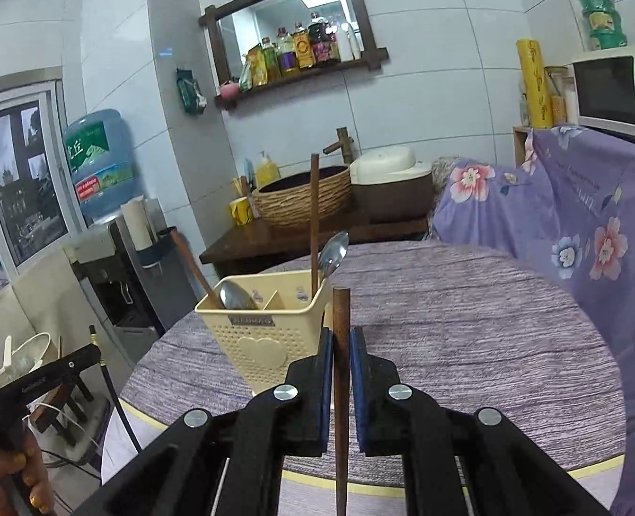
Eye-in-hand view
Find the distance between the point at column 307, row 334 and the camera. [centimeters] 25.4 centimeters
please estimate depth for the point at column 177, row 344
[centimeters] 50.7 centimeters
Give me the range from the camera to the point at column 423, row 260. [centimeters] 55.2 centimeters
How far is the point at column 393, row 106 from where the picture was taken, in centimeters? 104.4 centimeters
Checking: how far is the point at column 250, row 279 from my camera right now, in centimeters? 33.6 centimeters
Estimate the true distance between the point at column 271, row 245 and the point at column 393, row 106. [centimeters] 74.4 centimeters
